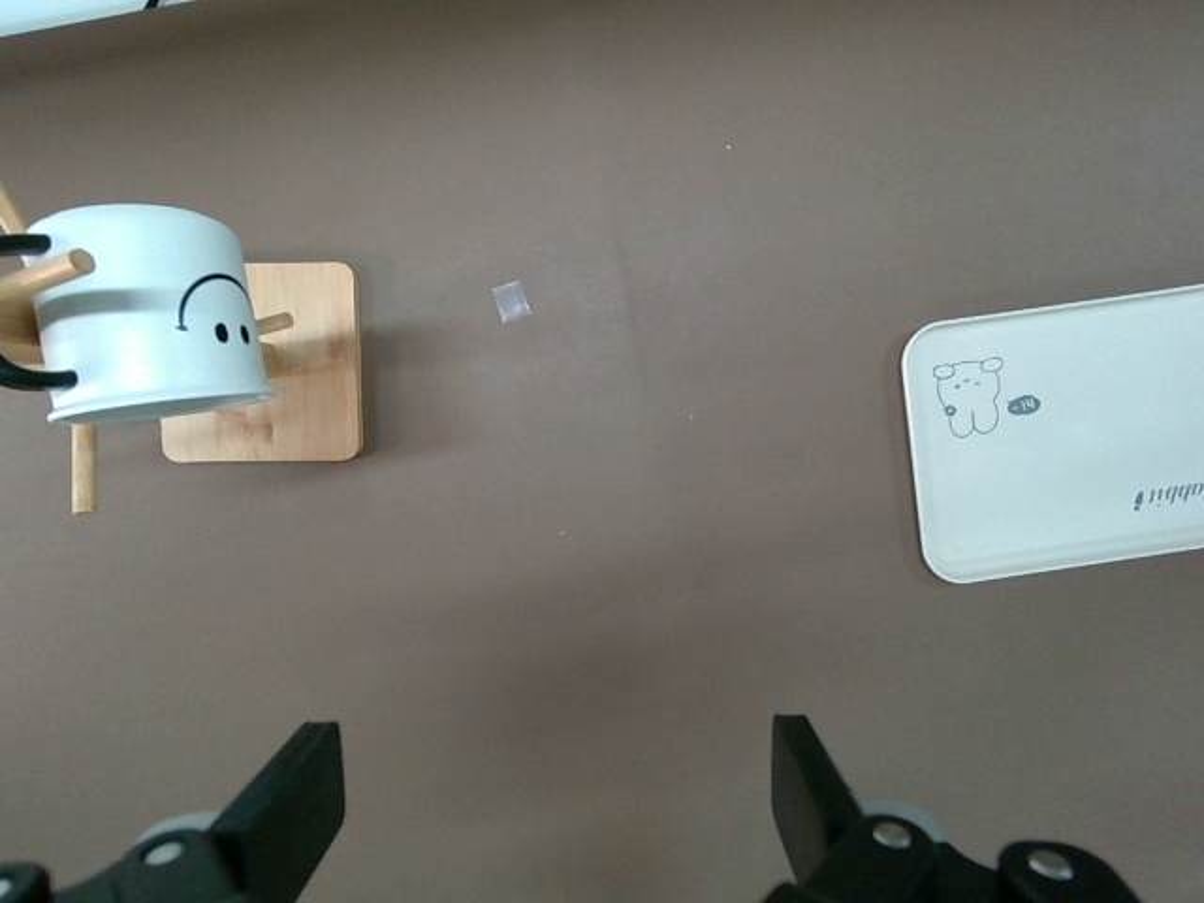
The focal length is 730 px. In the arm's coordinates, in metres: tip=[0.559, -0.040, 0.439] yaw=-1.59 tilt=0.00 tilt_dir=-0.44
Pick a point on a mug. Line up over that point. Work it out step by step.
Mug: at (147, 337)
Spot straight below the gripper: (595, 489)
Offset right in the image ≈ -0.190 m
Offset up in the image ≈ 0.106 m
Image right, in the arm's axes = (cos(yaw), sin(yaw)) = (cos(-1.59), sin(-1.59)) = (-0.019, -1.000)
Image up, in the arm's axes = (-sin(yaw), cos(yaw)) = (1.000, -0.019)
Move = offset right * image right + offset up * image up = -0.190 * (-0.019, -1.000) + 0.106 * (1.000, -0.019) = (0.110, 0.188) m
Target = tip + move = (0.559, -0.040) + (0.110, 0.188) = (0.669, 0.148) m
Length of the move = sqrt(0.110^2 + 0.188^2) = 0.218 m
Lined up to begin with (within 0.02 m)? 0.218 >= 0.02, so no
